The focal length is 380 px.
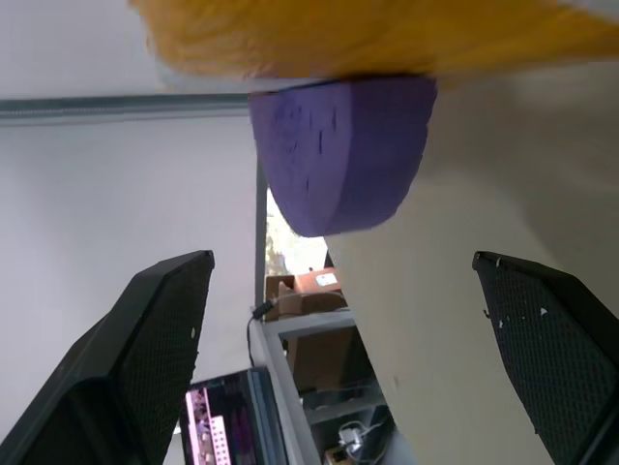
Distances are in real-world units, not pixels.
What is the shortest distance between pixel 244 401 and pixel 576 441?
100.7cm

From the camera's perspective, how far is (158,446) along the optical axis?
0.068 metres

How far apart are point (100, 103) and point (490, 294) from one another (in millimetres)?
731

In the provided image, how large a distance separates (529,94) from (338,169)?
0.168ft

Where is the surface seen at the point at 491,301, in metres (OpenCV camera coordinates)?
(0.046, 0.017, 0.094)

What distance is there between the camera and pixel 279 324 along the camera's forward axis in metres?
0.953

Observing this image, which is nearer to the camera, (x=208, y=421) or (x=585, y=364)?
(x=585, y=364)

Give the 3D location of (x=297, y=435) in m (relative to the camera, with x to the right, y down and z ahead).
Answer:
(-0.021, 0.395, 0.739)

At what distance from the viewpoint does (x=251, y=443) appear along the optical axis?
3.068ft

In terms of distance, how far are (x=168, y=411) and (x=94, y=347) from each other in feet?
0.068

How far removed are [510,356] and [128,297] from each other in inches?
3.26

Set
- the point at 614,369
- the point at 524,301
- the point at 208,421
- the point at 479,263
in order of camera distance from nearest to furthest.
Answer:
the point at 614,369 → the point at 524,301 → the point at 479,263 → the point at 208,421

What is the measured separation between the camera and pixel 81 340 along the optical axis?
0.064m

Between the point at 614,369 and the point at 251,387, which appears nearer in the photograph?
the point at 614,369

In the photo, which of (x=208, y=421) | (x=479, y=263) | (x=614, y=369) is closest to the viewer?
(x=614, y=369)

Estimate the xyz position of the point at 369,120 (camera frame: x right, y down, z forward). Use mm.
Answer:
(13, -25, 83)

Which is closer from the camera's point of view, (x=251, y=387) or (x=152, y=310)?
(x=152, y=310)

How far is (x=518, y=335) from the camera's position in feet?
0.267

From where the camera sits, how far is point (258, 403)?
916 mm

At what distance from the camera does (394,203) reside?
0.107 metres

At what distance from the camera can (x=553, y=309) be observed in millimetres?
70

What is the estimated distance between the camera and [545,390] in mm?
74
